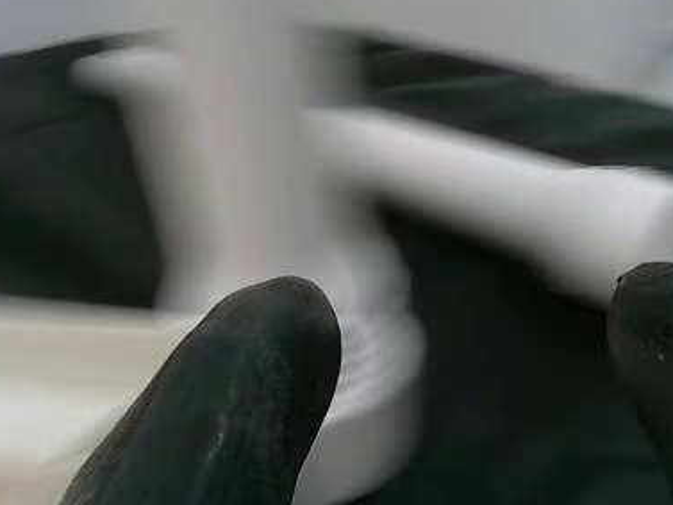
Of the spot at x=259, y=295 and the spot at x=423, y=454, the shallower in depth is the spot at x=259, y=295.
Looking through the camera, the spot at x=206, y=441 is about six centimetres away.
The spot at x=566, y=179 appears at a camera distance of twenty-five centimetres.
The real-world distance between the spot at x=263, y=395 and the spot at x=566, y=179 is approximately twenty centimetres.
Looking at the spot at x=663, y=275 and the spot at x=561, y=179, the one further back is the spot at x=561, y=179.
The photo places the spot at x=263, y=395 at a depth of seven centimetres.
